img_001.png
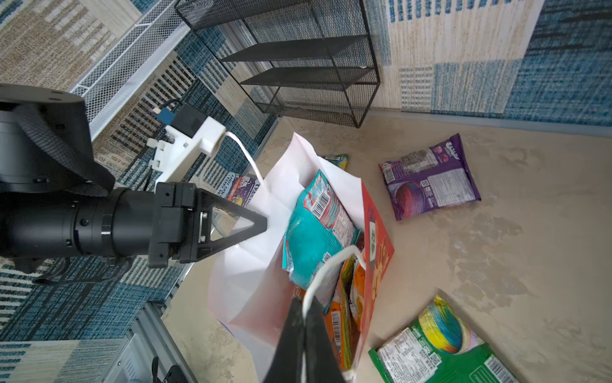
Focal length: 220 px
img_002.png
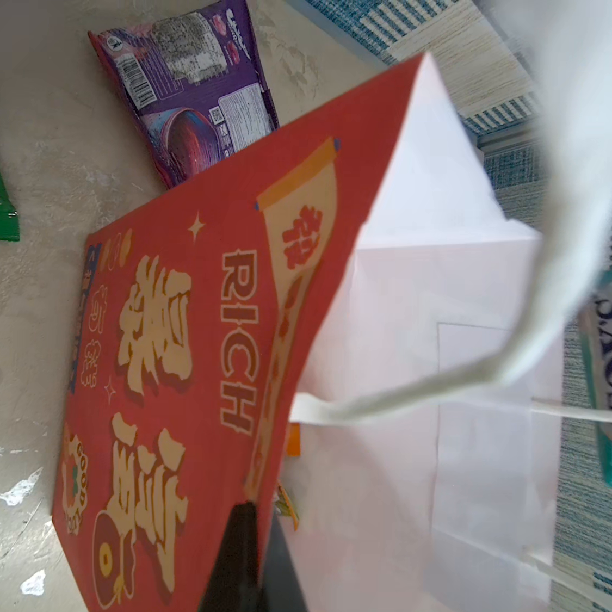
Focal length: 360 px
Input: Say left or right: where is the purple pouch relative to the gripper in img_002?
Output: left
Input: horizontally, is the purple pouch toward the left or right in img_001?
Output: right
